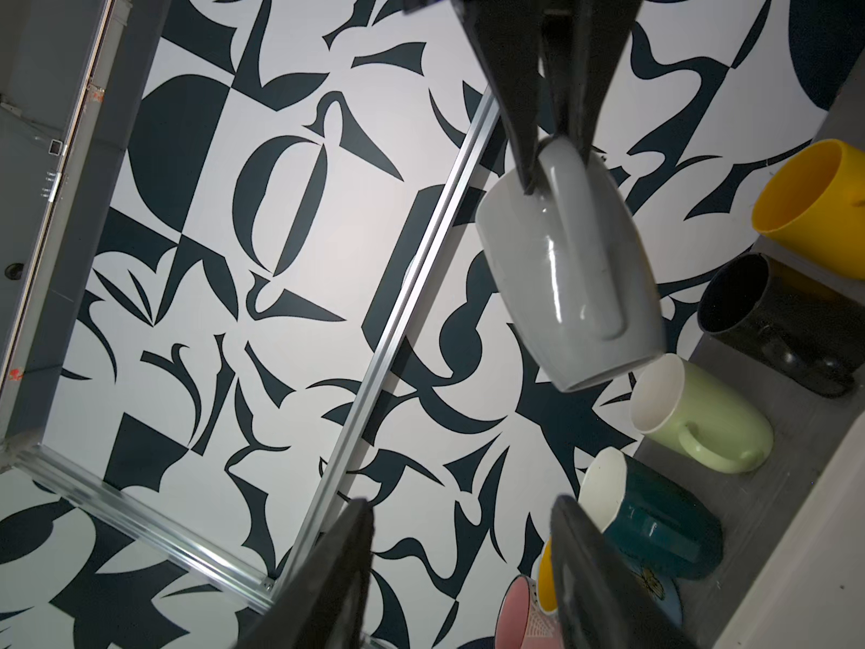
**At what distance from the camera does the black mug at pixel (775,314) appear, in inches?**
about 11.7 inches

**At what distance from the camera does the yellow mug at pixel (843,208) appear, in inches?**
about 11.0 inches

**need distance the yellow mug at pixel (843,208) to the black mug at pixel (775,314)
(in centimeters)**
about 8.7 centimeters

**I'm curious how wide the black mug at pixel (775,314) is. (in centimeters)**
about 8.1 centimeters

